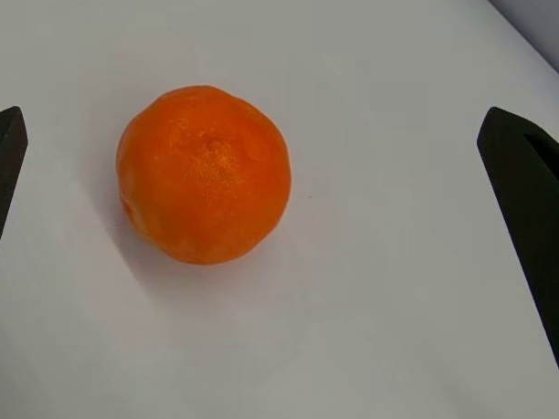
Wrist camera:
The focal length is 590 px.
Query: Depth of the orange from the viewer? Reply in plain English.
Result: Depth: 23.5 cm.
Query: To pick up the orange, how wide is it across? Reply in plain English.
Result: Looks like 7.5 cm.
